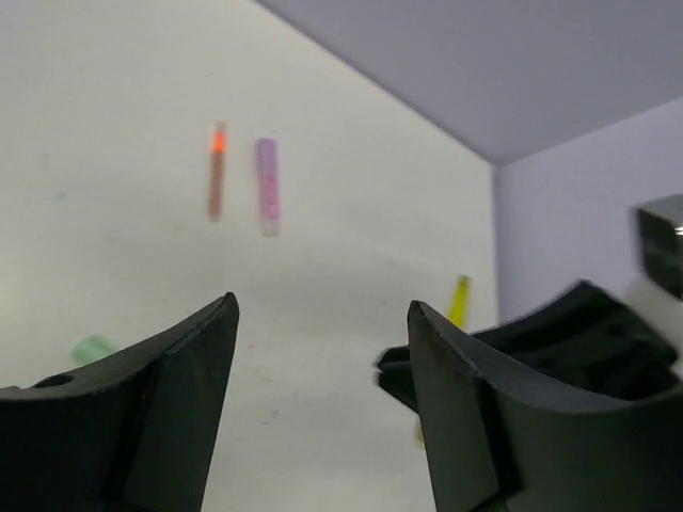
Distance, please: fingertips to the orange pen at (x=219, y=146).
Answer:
38.3 centimeters
